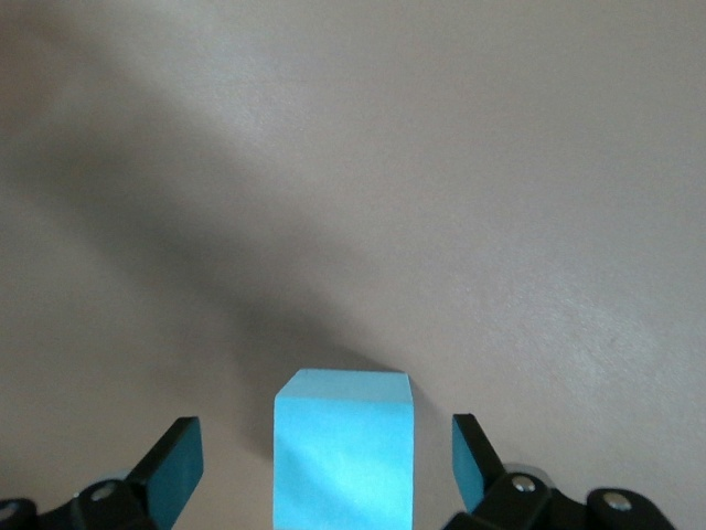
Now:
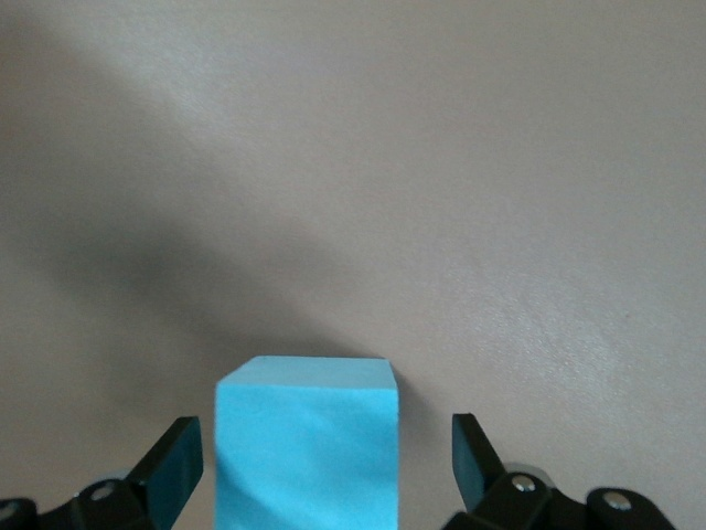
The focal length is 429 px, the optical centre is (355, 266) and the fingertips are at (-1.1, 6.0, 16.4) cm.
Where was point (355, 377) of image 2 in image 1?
[380, 390]
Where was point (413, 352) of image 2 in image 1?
[428, 366]
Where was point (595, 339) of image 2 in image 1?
[584, 359]
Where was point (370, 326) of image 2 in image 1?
[392, 342]
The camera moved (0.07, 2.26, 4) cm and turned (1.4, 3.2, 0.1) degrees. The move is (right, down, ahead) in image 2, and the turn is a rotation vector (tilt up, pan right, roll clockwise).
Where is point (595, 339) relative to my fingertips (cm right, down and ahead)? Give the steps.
Same point in image 1: (584, 359)
Lens distortion: small
With the camera's turn undone = (584, 359) rotated by (-1.4, -3.2, -0.1) degrees = (555, 367)
Disparity in x = 555 − 595 = -40 px
Pixels from centre = 555 − 355 = 200 px
Depth = (focal length × move right − pixels from centre × move ahead) ÷ disparity = (429 × 0.07 − 200 × 4) ÷ (-40) = (30.03 − 800) ÷ (-40) = -769.97 ÷ (-40) = 19.2 cm
Right of the camera = (x − centre x) × depth ÷ focal length = (595 − 355) × 19.2 ÷ 429 = 10.7 cm
Down from the camera = (y − centre y) × depth ÷ focal length = (339 − 266) × 19.2 ÷ 429 = 3.3 cm
From the fingertips = (right, down, depth) − fingertips = (10.7, 3.3, 19.2) − (-1.1, 6.0, 16.4) = (11.8, -2.7, 2.8) cm
Between the fingers? no
